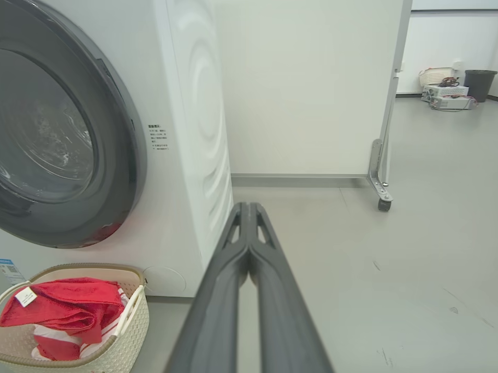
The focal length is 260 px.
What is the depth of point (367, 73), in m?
0.88
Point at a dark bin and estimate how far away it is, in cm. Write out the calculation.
Position in the image: (479, 84)
Edges: (465, 78), (489, 87)
Apparent span = √((489 - 465)² + (87 - 78)²) = 26 px
Physical span ≈ 24.0 cm
Distance from the camera = focal length × physical span / apparent span = 260 × 24.0 / 26 = 240.0 cm
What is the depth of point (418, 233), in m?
0.82
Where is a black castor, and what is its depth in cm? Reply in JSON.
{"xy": [383, 204], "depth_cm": 93.2}
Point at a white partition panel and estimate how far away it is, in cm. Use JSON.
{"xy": [312, 88], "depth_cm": 92.3}
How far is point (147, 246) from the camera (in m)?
0.58
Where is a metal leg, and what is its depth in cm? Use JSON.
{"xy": [376, 165], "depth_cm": 101.6}
